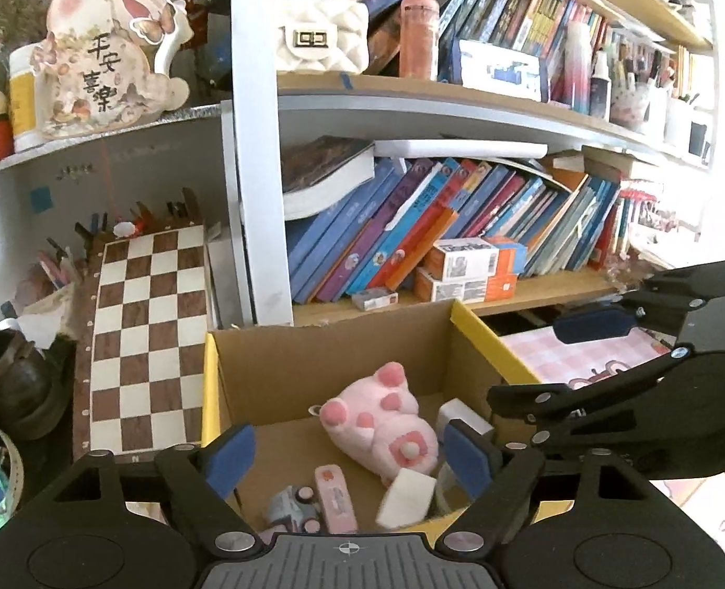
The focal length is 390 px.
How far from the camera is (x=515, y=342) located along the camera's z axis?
0.525 metres

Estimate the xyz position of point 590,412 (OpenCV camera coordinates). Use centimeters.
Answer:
(8.5, 4.1, 12.2)

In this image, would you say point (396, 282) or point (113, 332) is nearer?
point (113, 332)

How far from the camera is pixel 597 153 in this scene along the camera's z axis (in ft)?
2.242

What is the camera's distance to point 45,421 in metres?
0.262

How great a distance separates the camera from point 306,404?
37.7cm

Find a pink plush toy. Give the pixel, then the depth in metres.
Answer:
[381,417], 0.305 metres

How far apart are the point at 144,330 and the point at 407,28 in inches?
16.87

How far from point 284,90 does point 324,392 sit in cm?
31.3

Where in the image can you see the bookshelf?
(455, 103)

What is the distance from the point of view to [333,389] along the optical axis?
0.378 meters

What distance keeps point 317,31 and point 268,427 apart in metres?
0.403

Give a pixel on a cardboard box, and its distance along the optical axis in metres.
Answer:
[266,370], 0.345 metres

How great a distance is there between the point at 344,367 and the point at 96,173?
539 mm

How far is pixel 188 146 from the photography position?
1.877 ft

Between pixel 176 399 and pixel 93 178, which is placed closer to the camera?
pixel 176 399

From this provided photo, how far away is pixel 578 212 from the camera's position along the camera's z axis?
0.618 meters

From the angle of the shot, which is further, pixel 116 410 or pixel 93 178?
pixel 93 178

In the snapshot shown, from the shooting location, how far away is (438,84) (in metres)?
0.384

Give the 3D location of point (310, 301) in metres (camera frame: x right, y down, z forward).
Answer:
(-0.070, 0.010, 0.527)
